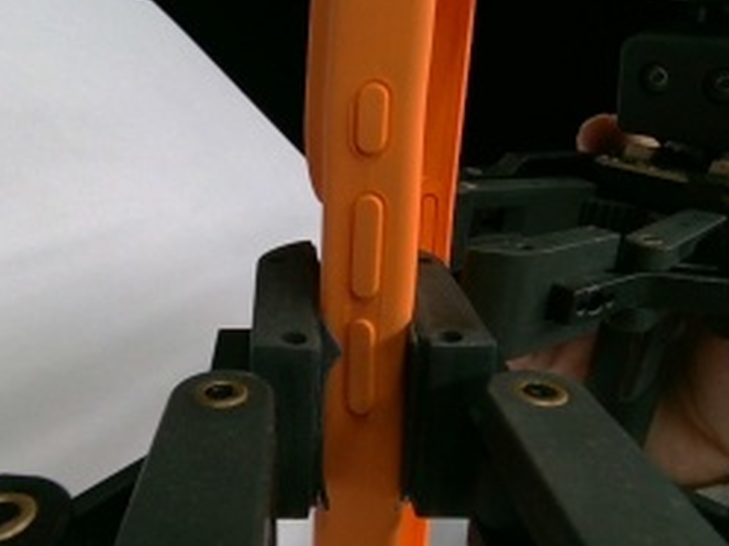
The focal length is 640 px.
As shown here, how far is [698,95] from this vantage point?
7.92 inches

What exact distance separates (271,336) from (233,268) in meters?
0.301

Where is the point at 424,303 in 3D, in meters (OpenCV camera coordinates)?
(0.009, 0.005, 0.095)

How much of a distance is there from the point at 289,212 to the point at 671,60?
30.5 centimetres

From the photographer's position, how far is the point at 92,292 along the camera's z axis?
0.285 meters

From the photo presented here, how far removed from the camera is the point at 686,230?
0.170 m

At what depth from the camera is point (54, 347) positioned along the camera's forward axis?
250 millimetres

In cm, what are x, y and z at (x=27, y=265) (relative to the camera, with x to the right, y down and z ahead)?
(-14.9, -0.3, 26.9)

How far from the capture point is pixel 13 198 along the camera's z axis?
0.950ft

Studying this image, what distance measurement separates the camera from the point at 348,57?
81mm

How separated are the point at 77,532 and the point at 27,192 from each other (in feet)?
0.932

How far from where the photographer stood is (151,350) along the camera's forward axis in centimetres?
28.7

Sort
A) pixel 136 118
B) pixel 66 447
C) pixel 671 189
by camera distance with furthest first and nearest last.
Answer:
pixel 136 118 → pixel 66 447 → pixel 671 189

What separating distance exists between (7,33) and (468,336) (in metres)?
0.405

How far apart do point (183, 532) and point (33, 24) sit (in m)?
0.443

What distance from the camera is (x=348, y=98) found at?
0.083 metres

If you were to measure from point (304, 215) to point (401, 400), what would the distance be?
1.319ft

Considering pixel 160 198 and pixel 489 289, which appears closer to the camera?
pixel 489 289

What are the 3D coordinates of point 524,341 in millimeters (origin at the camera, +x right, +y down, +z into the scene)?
(33, 15, 136)

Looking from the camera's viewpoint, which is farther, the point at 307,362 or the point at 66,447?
the point at 66,447

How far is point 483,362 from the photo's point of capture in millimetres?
83

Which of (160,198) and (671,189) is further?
(160,198)

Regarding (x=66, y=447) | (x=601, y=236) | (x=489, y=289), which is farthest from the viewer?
(x=66, y=447)
